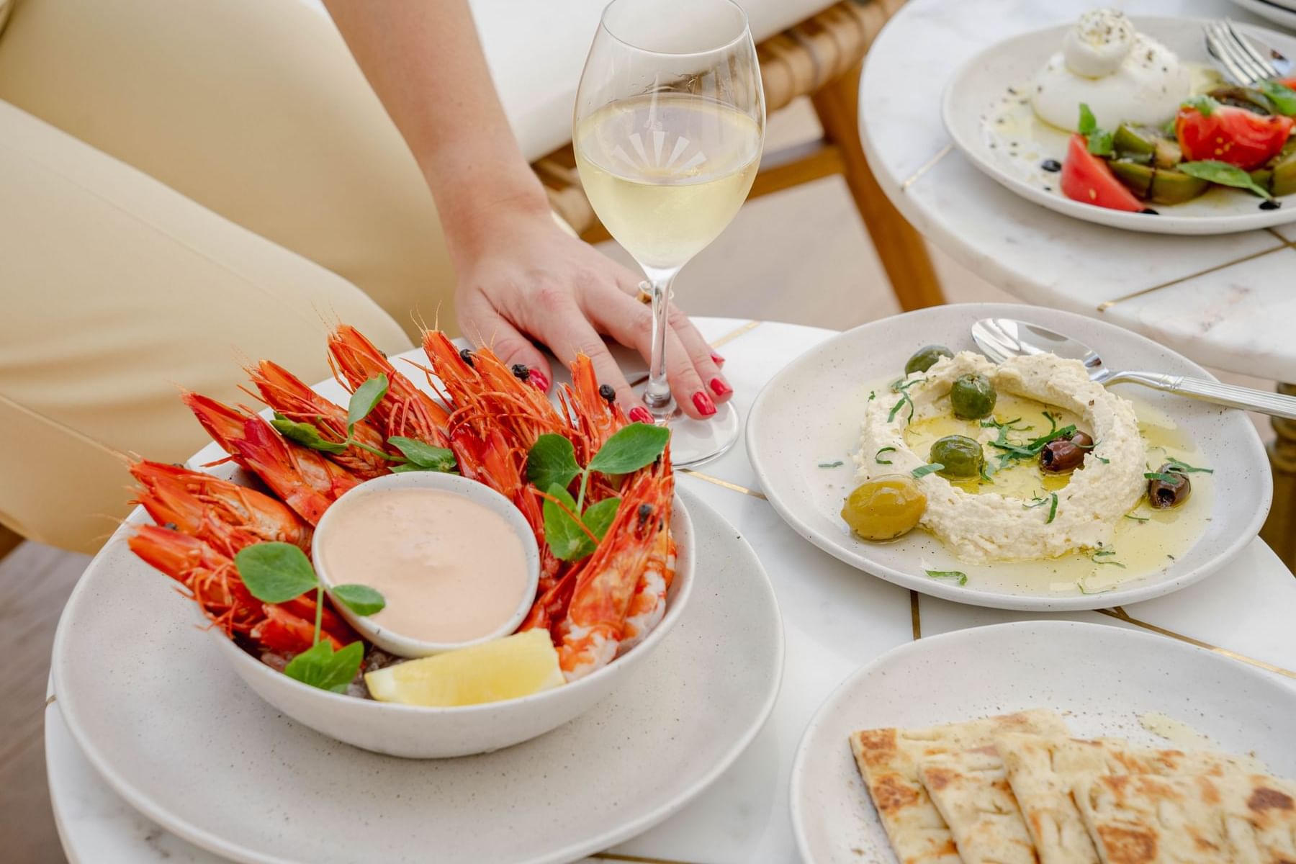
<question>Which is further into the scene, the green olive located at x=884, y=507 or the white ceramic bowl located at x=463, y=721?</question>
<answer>the green olive</answer>
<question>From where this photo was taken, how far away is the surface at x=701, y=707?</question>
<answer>~70.7 cm</answer>
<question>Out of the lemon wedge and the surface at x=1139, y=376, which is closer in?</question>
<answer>the lemon wedge</answer>
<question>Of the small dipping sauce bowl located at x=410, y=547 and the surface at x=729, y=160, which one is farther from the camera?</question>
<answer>the surface at x=729, y=160</answer>
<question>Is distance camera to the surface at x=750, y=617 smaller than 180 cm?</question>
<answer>yes</answer>
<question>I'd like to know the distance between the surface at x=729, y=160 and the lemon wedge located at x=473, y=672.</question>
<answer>~28.5 cm</answer>
